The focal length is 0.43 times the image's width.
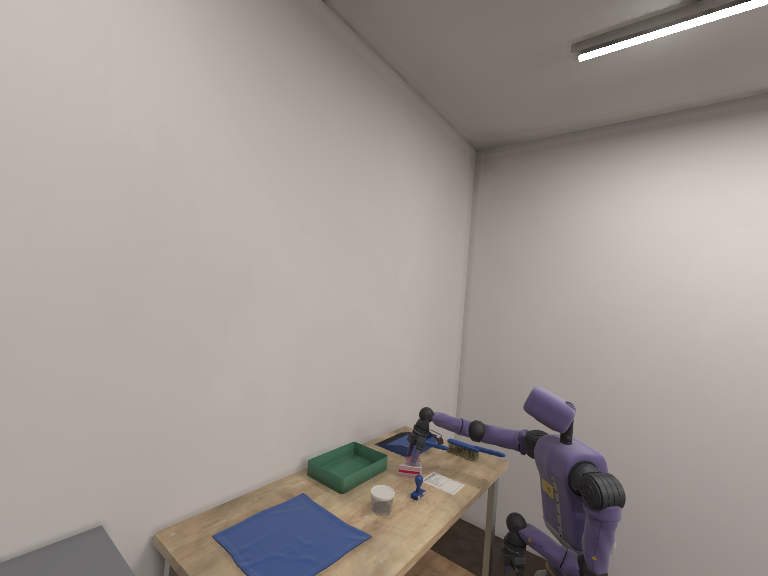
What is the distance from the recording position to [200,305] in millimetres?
1083

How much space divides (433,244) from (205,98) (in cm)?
146.1

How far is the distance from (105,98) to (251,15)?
1.928 ft

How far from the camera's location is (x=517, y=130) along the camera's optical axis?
7.537 feet

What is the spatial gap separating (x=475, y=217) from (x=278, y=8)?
179.3 cm

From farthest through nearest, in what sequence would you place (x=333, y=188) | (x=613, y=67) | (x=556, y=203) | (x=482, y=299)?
1. (x=482, y=299)
2. (x=556, y=203)
3. (x=613, y=67)
4. (x=333, y=188)

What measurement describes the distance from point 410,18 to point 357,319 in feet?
4.312

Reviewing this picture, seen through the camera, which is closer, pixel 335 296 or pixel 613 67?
pixel 335 296

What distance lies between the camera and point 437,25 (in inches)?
58.49

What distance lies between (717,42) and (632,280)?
1124mm

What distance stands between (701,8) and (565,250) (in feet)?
4.055

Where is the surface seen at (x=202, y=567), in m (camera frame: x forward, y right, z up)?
(0.895, -0.465, -0.716)

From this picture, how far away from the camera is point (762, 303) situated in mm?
1690

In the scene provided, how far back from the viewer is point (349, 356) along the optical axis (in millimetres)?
1635

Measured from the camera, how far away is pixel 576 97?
6.227 ft

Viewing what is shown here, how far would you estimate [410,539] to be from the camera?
106.5 cm

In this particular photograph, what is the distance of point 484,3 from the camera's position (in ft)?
4.459

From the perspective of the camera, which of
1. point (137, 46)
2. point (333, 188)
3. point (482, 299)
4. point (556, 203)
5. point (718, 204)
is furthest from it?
point (482, 299)

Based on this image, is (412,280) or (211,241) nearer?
(211,241)

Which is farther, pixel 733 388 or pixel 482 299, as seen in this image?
pixel 482 299

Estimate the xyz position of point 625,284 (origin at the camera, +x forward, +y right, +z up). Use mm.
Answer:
(2026, 1399, 20)

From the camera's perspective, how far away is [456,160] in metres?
2.409

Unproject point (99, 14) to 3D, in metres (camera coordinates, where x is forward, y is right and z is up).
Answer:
(0.858, -0.698, 0.671)
